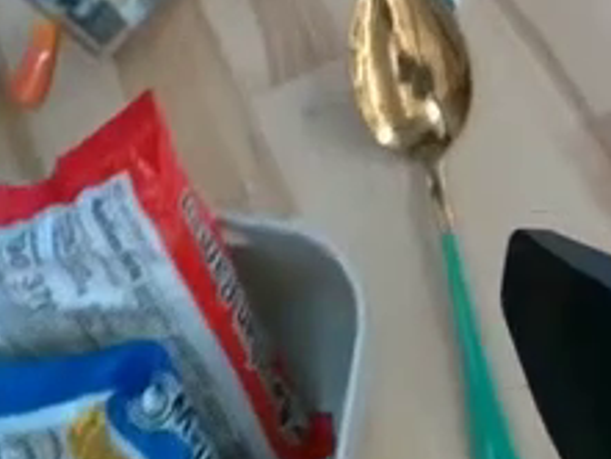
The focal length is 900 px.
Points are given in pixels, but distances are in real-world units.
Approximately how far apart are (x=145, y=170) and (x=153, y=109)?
0.016 meters

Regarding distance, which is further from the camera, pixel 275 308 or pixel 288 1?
pixel 288 1

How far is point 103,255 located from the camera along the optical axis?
0.761 ft

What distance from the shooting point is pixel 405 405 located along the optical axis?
0.313m

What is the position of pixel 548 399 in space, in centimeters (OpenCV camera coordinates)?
(2.8, 2.0, 11.6)

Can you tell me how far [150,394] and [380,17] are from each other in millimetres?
148

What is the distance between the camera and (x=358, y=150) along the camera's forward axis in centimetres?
33.3

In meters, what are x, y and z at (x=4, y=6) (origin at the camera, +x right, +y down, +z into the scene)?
(-0.132, -0.097, 0.376)

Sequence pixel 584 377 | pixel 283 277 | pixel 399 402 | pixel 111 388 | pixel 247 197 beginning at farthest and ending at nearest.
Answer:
pixel 247 197
pixel 399 402
pixel 283 277
pixel 111 388
pixel 584 377

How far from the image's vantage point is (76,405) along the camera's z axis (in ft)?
0.752

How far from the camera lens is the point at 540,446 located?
304mm

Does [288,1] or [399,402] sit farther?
[288,1]

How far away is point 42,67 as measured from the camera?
0.361 metres

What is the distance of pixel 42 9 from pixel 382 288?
0.159 meters

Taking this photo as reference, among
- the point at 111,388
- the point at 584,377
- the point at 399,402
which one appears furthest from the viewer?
the point at 399,402

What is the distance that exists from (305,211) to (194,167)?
0.153ft

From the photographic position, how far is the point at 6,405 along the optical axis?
0.767ft

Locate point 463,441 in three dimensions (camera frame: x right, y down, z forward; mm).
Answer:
(48, 66, 308)

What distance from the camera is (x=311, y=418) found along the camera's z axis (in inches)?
11.93

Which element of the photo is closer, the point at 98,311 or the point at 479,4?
the point at 98,311

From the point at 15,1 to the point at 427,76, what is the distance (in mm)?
185

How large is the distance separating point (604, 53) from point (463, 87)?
50mm

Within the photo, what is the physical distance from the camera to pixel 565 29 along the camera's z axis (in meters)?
0.327
